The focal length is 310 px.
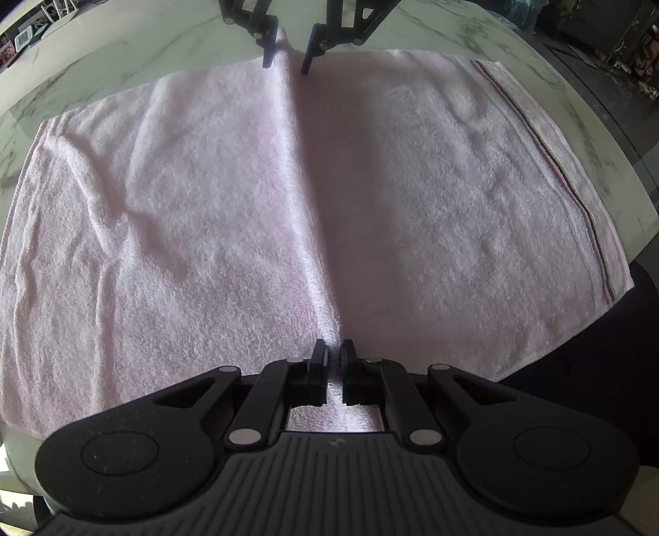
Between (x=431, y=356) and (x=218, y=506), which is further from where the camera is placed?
(x=431, y=356)

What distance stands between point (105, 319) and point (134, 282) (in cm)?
3.2

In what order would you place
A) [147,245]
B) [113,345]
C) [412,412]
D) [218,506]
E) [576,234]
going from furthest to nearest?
[576,234] → [147,245] → [113,345] → [412,412] → [218,506]

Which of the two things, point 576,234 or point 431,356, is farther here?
point 576,234

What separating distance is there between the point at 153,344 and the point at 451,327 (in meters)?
0.18

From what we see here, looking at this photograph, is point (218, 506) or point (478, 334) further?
point (478, 334)

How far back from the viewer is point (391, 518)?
0.04 m

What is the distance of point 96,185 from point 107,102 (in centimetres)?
12.3

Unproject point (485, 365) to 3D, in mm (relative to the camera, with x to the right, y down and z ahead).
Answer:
(95, 57, 169)

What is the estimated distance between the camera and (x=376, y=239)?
0.19m

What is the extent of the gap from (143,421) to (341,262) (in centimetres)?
14.0

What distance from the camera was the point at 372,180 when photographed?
203mm

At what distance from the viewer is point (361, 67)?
0.816 feet

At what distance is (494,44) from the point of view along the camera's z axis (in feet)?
1.06

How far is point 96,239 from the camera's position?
0.17 meters

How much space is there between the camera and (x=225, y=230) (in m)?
0.18

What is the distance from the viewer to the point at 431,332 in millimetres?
173

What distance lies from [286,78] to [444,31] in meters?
0.27

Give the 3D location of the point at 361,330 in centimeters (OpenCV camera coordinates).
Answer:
(1.5, 3.1, 16.9)

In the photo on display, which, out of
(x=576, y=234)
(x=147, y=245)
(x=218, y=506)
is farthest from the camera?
(x=576, y=234)

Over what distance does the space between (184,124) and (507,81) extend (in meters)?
0.37

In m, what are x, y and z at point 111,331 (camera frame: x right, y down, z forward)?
(-0.138, 0.035, 0.152)

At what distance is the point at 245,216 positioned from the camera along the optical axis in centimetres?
18.5
